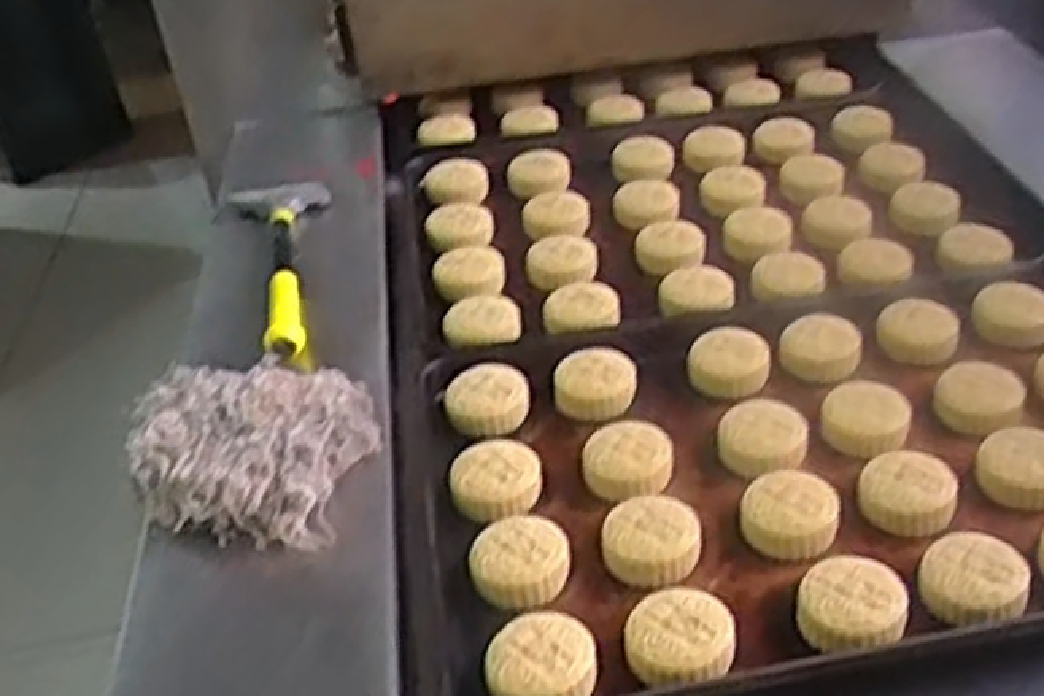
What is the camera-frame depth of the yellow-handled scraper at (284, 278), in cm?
108.0
